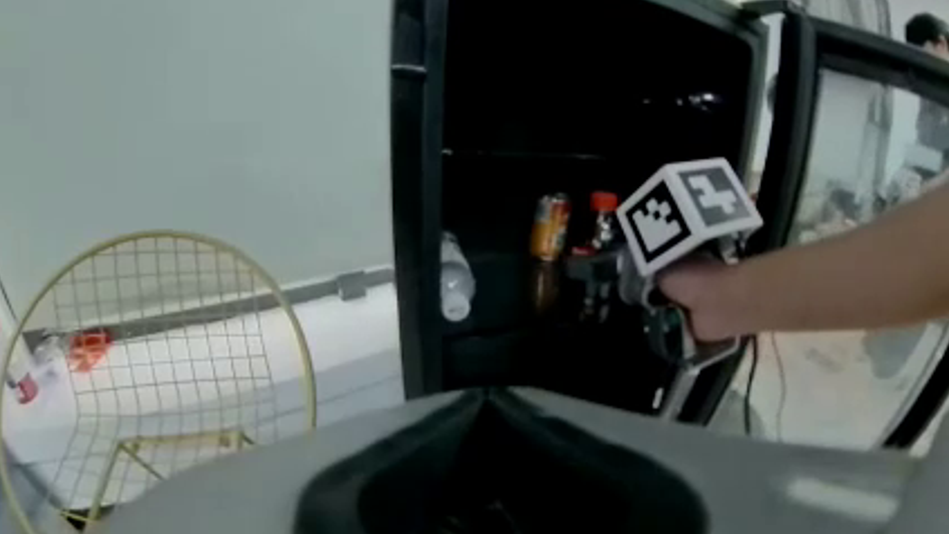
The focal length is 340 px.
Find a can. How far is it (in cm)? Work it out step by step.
Location: (553, 214)
Opposite edges: (546, 260), (554, 193)
Apparent size = sqrt((554 - 546)^2 + (260 - 193)^2) = 67 px
Physical size: about 11.9 cm
Depth = focal length * physical size / apparent size = 340 * 11.9 / 67 = 60.4 cm
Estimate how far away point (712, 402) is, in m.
0.357
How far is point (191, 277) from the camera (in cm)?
66.1
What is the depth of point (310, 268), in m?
0.822
